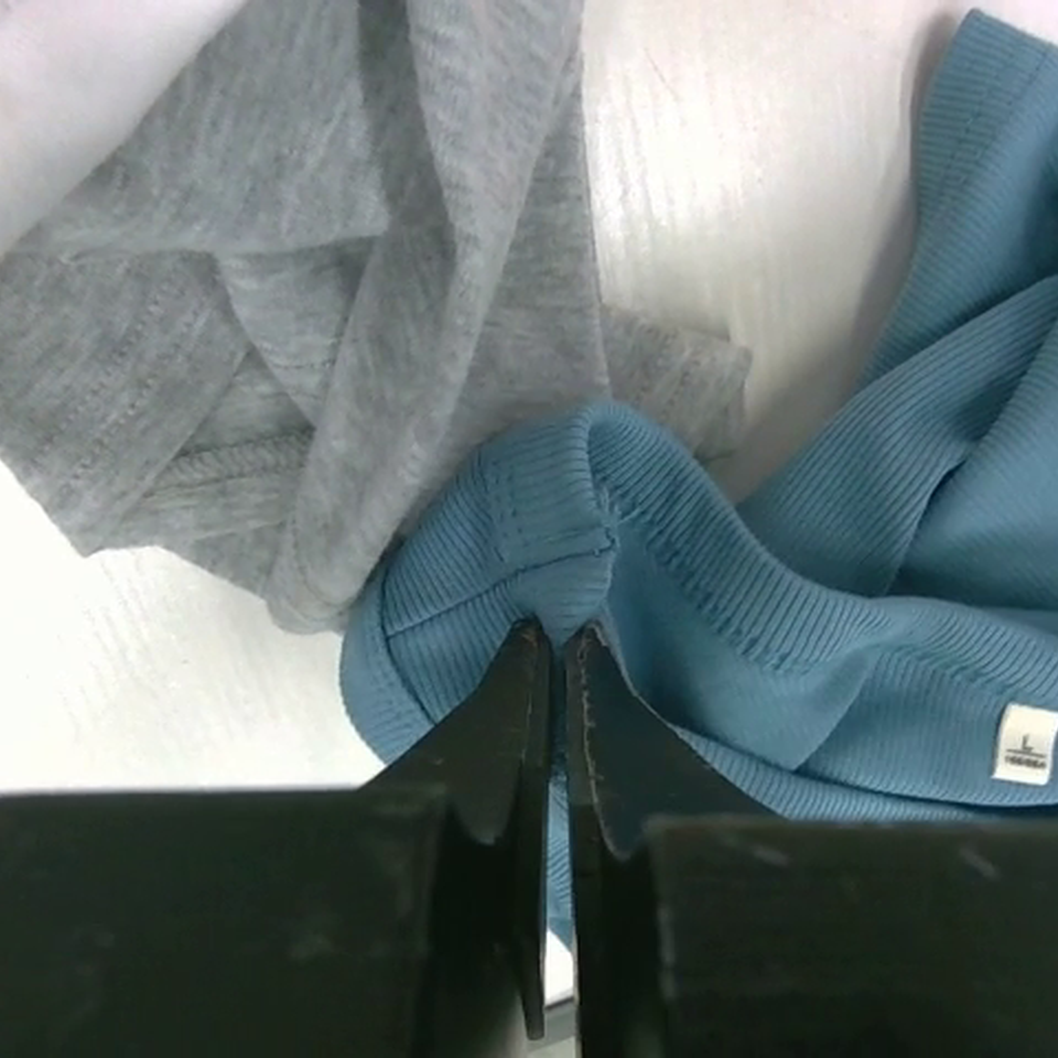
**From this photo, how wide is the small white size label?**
About 1.2 cm

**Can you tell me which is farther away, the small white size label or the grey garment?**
The small white size label

